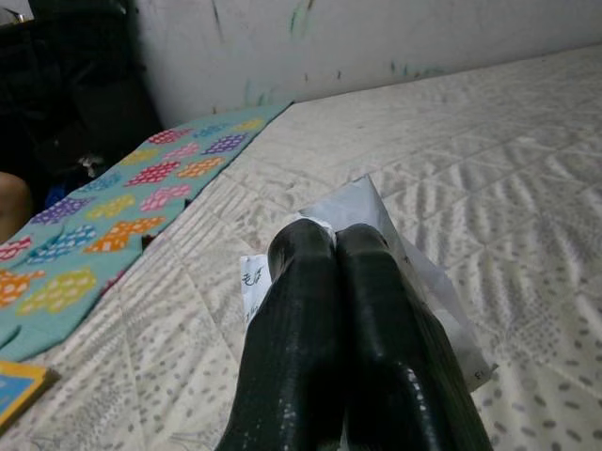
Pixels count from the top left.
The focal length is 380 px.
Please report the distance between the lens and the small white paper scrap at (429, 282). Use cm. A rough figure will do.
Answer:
about 13 centimetres
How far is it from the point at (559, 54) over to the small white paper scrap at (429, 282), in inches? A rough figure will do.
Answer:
about 50 inches
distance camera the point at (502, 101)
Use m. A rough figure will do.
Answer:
about 0.86 metres
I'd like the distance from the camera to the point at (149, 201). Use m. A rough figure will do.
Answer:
about 0.87 metres
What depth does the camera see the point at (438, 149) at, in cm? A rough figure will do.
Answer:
about 71 centimetres
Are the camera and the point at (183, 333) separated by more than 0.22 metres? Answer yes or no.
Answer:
yes
